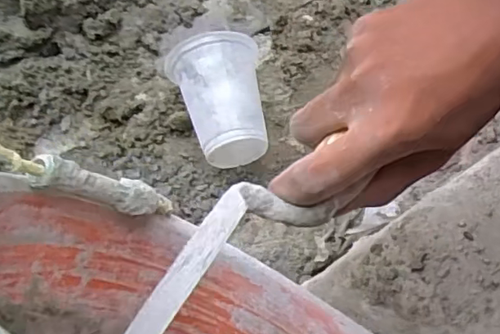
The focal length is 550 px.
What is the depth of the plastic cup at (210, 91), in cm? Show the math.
Edge pixels: (216, 31), (216, 167)
Actual size ≈ 12.7 cm
Apparent size = 167 - 31 = 136 px
Distance = focal length · actual size / apparent size = 550 · 12.7 / 136 = 51.4 cm
